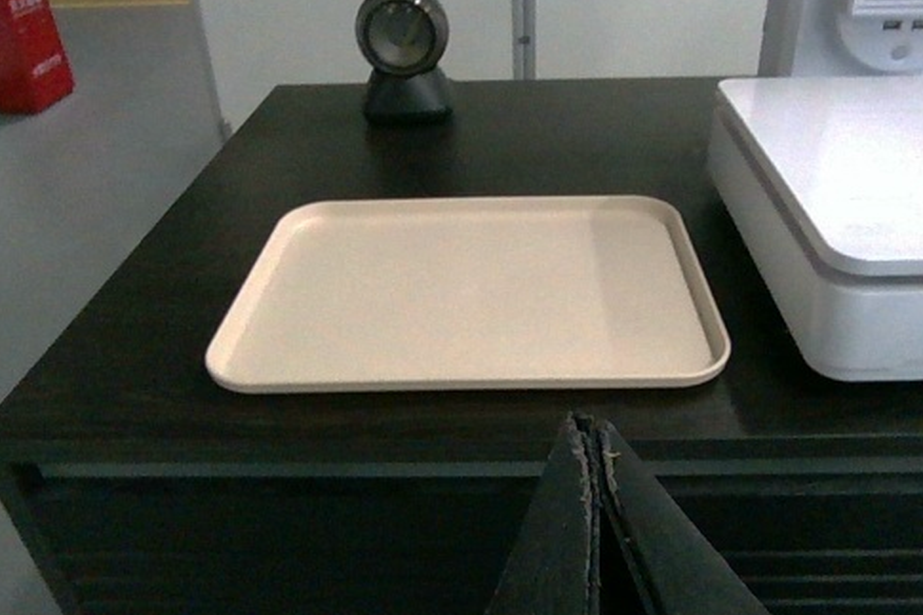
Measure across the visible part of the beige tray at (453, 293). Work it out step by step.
Real span: about 30.3 cm
Opposite edges: (236, 297), (707, 290)
Span in the image = sqrt((707 - 236)^2 + (297 - 290)^2) = 471 px
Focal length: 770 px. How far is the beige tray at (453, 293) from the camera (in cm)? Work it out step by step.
Depth = focal length * real span / span in the image = 770 * 30.3 / 471 = 49.5 cm
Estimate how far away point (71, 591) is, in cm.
46.2
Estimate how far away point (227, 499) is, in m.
0.422
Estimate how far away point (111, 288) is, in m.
0.531
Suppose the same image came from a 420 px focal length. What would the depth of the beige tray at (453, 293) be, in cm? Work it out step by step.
Depth = focal length * real span / span in the image = 420 * 30.3 / 471 = 27.0 cm
